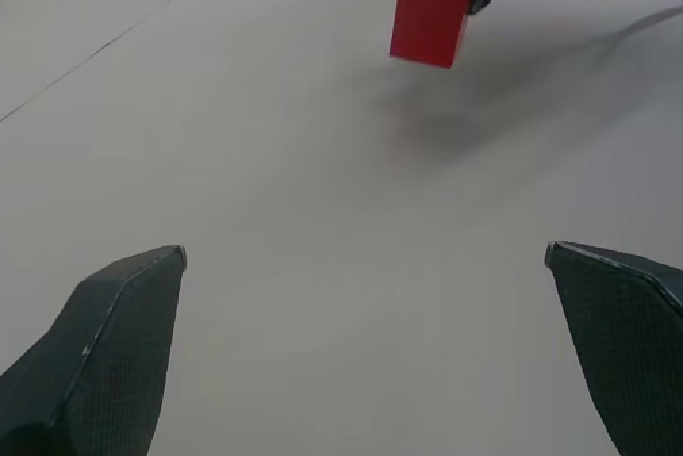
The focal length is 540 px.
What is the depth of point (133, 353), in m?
0.073
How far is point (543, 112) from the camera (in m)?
0.301
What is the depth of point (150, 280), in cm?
8.2
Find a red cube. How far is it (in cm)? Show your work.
Position in the image: (433, 10)
Endpoints: (396, 0), (465, 17)
Size in the image = sqrt((465 - 396)^2 + (17 - 0)^2) = 71 px
Actual size ≈ 3.5 cm
Depth = focal length * actual size / size in the image = 540 * 3.5 / 71 = 26.6 cm
